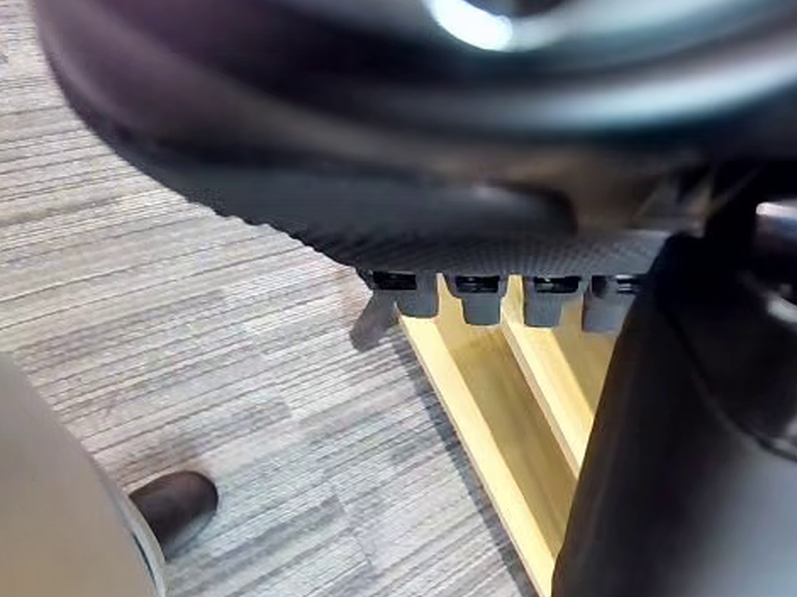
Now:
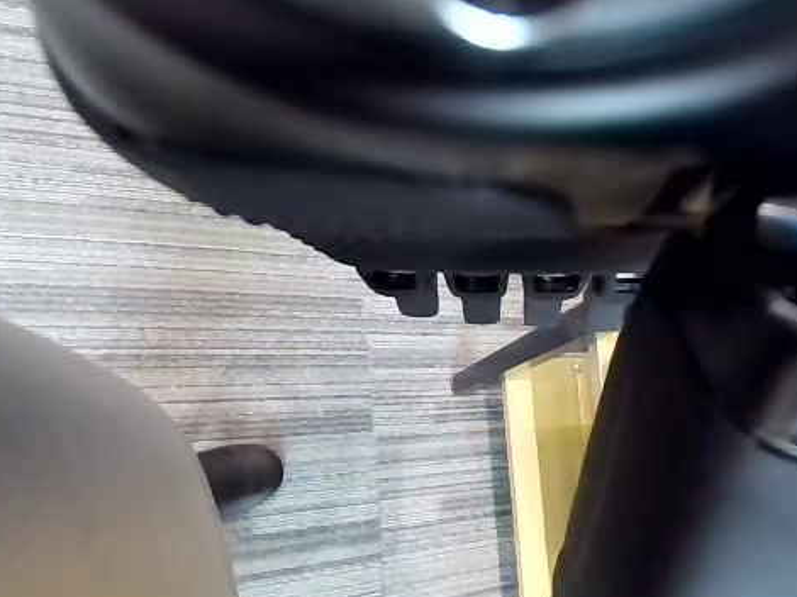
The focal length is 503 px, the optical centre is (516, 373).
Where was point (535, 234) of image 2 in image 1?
on the gripper
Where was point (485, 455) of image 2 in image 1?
[418, 398]
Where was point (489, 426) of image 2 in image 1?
[410, 370]
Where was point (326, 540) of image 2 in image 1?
[292, 534]
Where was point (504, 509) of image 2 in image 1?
[456, 440]
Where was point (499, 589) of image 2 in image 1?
[479, 512]
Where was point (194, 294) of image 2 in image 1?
[38, 346]
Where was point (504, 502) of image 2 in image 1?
[453, 434]
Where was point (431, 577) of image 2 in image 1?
[411, 527]
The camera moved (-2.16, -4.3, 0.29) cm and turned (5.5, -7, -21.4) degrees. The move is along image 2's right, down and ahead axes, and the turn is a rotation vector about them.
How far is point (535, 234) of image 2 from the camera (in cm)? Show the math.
Same point in image 1: it moves with the camera, so can't triangulate
Estimated depth: about 5.8 cm
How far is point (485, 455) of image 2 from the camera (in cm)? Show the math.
Same point in image 1: (418, 398)
Lens distortion: small
With the camera's turn undone = (418, 398) rotated by (-5.5, 7, 21.4) degrees = (468, 419)
Disparity in y = 419 - 455 = -36 px
Pixels from centre = 419 - 373 = 46 px
Depth = (focal length * move down - pixels from centre * move ahead) / disparity = (503 * (-4.3) - 46 * 0.29) / (-36) = (-2162.9 - 13.34) / (-36) = -2176.24 / (-36) = 60.5 cm
